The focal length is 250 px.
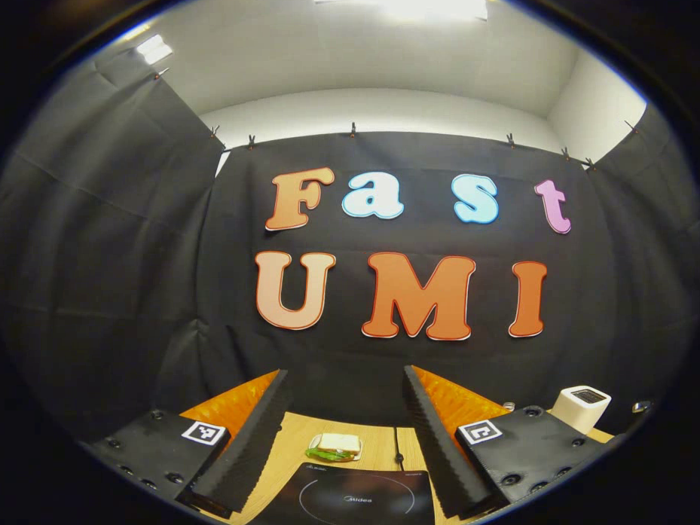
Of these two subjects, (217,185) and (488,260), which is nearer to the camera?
(488,260)

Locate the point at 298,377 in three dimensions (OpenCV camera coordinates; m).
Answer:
(-0.162, 0.417, 0.673)

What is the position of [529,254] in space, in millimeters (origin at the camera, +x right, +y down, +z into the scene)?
(573, -26, 611)

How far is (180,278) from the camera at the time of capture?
0.669 meters

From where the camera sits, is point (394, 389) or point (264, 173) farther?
point (264, 173)

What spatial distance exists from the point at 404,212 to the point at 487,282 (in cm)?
35.0

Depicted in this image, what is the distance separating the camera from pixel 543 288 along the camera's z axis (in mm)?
578

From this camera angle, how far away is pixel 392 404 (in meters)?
0.623

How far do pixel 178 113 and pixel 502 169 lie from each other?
4.251ft

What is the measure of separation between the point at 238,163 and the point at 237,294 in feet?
2.145

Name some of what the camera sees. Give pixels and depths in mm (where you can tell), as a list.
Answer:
- flat black induction cooktop [353, 501]
- pale wooden counter [297, 441]: 455 mm
- white rounded box-shaped appliance [581, 407]

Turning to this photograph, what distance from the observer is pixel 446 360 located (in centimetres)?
60.8

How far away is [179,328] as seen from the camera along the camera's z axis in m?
0.619

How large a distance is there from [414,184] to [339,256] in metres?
0.366

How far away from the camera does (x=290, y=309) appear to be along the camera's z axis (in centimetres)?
71.2

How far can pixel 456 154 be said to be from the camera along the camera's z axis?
75.7 centimetres

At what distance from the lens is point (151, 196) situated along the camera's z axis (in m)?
0.542
